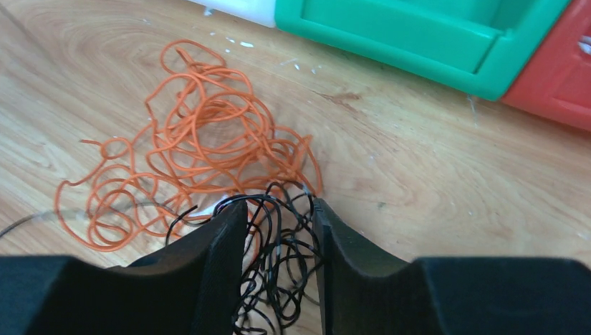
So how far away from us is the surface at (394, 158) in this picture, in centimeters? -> 17.3 centimeters
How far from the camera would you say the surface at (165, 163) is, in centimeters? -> 19.0 centimeters
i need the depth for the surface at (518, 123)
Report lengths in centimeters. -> 16.8 centimeters
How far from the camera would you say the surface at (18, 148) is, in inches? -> 8.1 inches
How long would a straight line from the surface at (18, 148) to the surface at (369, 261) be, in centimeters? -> 24.8 centimeters
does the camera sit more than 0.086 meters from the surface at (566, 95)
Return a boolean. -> true
